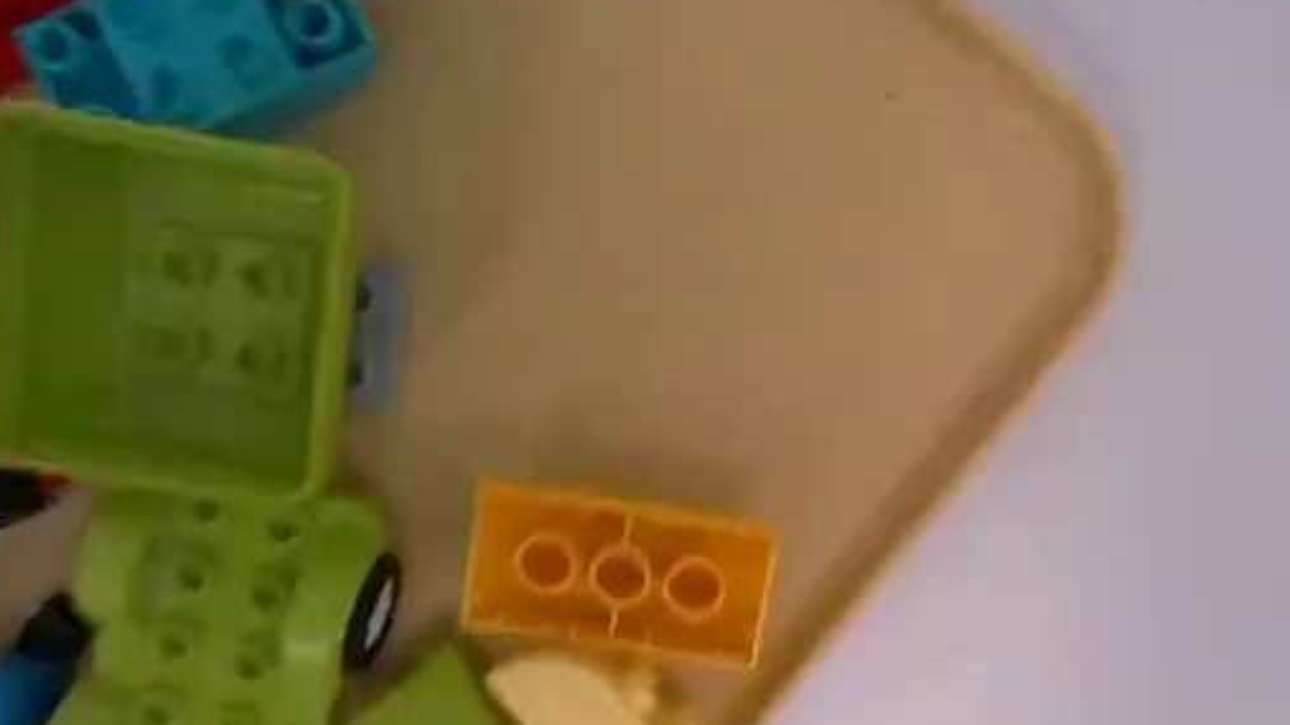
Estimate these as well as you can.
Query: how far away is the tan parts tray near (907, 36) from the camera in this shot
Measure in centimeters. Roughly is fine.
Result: 22cm from the camera.
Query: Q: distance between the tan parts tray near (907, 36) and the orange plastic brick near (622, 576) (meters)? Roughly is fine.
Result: Roughly 0.14m in a straight line.
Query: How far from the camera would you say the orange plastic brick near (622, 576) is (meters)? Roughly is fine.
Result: It's 0.22m away.
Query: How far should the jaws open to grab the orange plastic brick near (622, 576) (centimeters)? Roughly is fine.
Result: It's about 3cm across.
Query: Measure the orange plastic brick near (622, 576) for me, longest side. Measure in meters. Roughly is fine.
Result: I'd put the orange plastic brick near (622, 576) at 0.06m.
